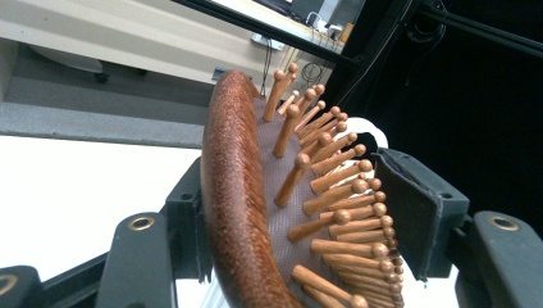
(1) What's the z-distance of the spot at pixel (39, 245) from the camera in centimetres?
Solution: 18.3 centimeters
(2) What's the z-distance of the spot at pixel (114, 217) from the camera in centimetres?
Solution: 22.4 centimeters
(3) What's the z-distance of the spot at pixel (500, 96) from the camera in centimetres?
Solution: 101.1 centimeters
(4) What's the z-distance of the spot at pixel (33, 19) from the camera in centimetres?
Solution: 94.2 centimeters
